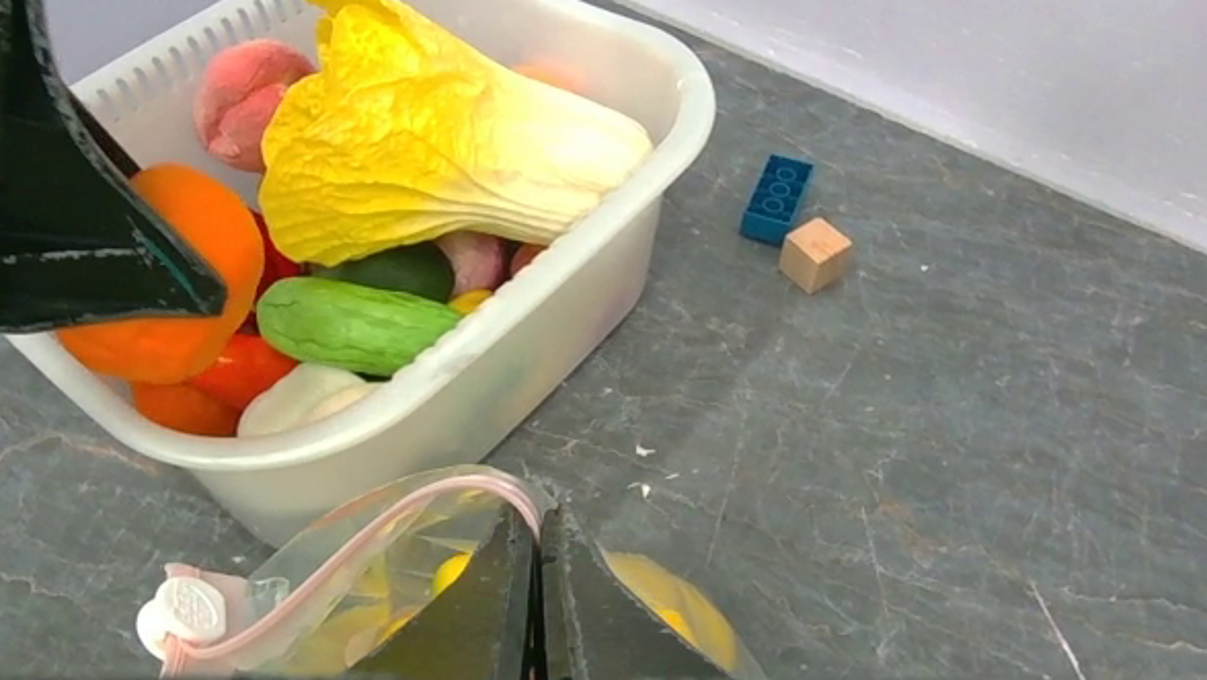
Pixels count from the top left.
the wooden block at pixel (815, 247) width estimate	0.04m
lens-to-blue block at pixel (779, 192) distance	0.58m
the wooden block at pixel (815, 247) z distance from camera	0.54m
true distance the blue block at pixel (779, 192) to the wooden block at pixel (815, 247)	0.06m
